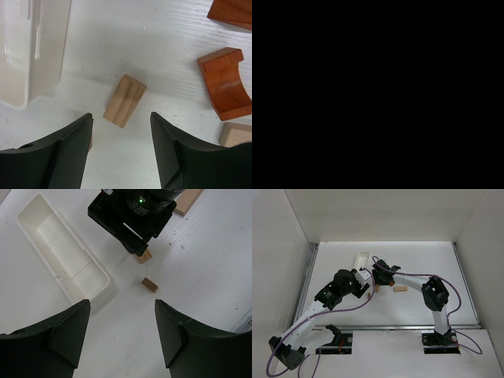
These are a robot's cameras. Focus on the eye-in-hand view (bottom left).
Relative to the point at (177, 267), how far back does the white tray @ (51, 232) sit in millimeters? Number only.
80
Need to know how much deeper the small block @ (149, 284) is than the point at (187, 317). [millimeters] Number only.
196
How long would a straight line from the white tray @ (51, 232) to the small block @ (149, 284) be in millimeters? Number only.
316
